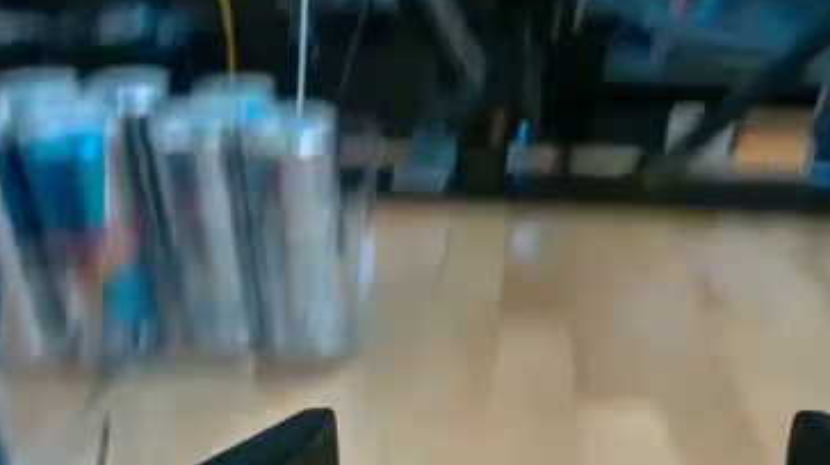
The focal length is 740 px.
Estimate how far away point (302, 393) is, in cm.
41.4
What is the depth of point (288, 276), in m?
0.408
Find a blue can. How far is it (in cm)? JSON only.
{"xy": [90, 215], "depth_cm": 38.4}
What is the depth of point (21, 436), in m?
0.376
